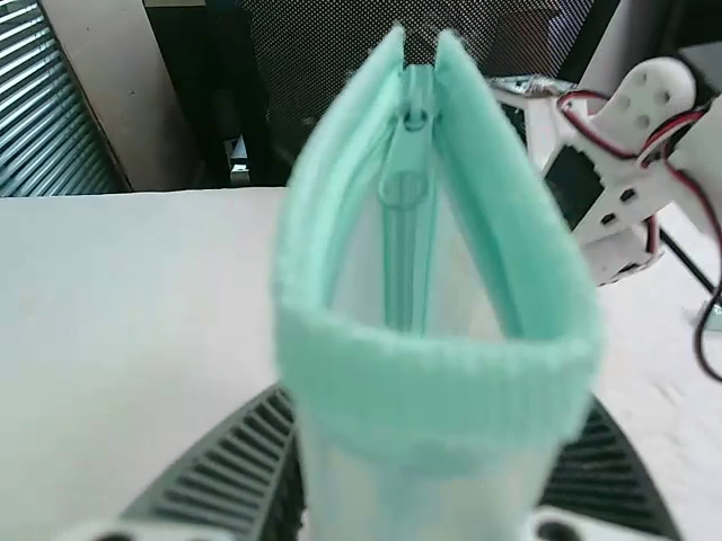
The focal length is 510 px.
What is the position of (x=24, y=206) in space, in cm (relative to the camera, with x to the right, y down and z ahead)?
(-32.1, -6.3, 48.6)

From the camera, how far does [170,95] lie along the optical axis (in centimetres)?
131.8

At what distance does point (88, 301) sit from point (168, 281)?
0.06 metres

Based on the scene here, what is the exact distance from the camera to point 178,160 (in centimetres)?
132.9

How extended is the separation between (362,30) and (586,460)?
53.1cm

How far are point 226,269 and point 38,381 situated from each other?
0.14 metres

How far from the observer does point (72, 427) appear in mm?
288

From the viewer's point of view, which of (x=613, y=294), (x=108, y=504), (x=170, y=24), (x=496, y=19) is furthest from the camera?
(x=170, y=24)

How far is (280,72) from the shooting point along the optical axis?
0.59m

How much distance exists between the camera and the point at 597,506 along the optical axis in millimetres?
81

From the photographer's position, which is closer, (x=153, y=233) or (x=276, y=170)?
(x=153, y=233)

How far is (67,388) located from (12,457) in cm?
4.8

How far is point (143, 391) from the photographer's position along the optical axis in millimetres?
307

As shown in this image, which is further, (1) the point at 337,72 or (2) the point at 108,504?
(1) the point at 337,72

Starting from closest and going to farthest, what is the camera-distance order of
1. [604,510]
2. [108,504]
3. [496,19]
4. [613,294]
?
1. [604,510]
2. [108,504]
3. [613,294]
4. [496,19]

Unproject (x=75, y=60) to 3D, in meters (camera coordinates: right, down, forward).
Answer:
(-0.516, -0.383, 0.919)

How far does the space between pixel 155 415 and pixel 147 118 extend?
104.9cm

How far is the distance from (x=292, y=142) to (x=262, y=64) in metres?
0.10

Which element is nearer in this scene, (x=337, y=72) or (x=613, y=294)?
(x=613, y=294)

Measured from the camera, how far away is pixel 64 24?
89.5 centimetres

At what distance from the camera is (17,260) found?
41.7cm

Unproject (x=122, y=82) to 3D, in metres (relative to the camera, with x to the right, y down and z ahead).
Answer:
(-0.500, -0.397, 1.071)

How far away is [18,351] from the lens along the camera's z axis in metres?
0.34
